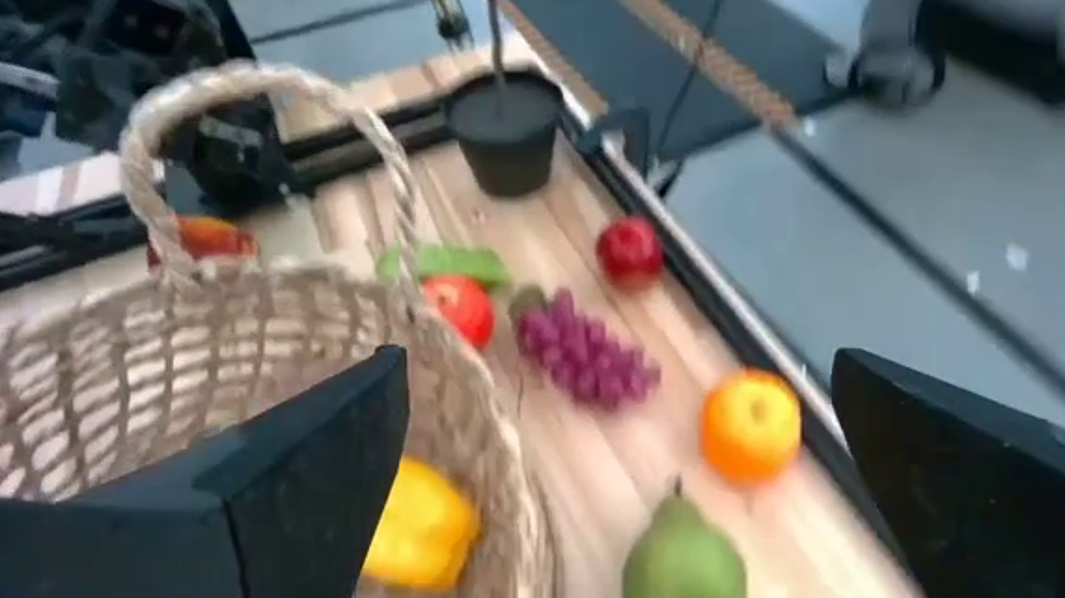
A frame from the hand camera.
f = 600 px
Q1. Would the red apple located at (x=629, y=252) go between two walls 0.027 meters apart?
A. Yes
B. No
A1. B

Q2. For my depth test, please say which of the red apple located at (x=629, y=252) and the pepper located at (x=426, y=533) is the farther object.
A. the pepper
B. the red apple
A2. B

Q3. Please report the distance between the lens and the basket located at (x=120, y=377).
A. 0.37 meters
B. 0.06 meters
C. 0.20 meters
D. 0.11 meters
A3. A

